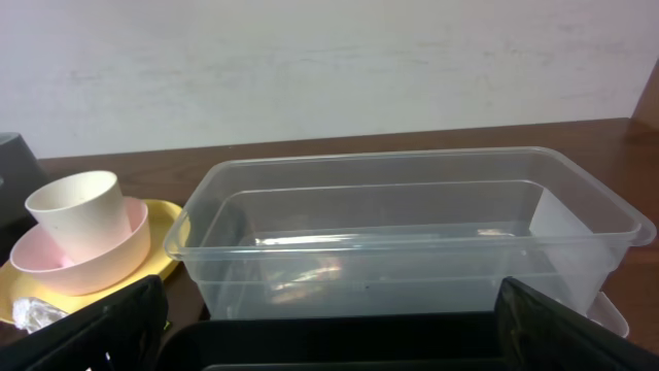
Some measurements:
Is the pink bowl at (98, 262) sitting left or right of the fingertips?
From what I can see, left.
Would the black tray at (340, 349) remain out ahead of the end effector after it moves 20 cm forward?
no
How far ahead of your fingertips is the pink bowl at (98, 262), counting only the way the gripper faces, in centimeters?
Looks like 17 cm.
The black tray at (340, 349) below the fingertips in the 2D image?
Yes.
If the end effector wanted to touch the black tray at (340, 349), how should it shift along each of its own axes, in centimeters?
Go 1 cm to the right, 14 cm down and 10 cm forward.
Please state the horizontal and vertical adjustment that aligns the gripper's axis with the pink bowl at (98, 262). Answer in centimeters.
The in-plane displacement from the gripper axis to the pink bowl at (98, 262) amounts to 21 cm to the left and 12 cm down.
